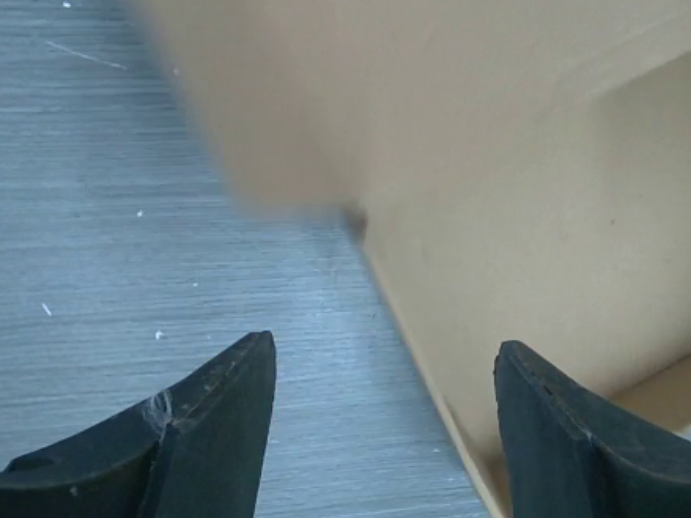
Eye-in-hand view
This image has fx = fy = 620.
dist the box at <592, 238> to point <515, 229>, in cm?
Answer: ~4.9 cm
Give me the direct distance from point <60, 233> to point <0, 438>. Answer in cm.
Answer: ~11.7 cm
I need to know which is nearer the camera, the box at <592, 238> or point <573, 432>.
Answer: point <573, 432>
In the actual world, point <87, 202> is how far from point <561, 463>, in cm?
Answer: ~28.6 cm
Work out how far point <515, 229> is from the camera's viewpoint. Answer in cm.
Answer: ~34.3 cm
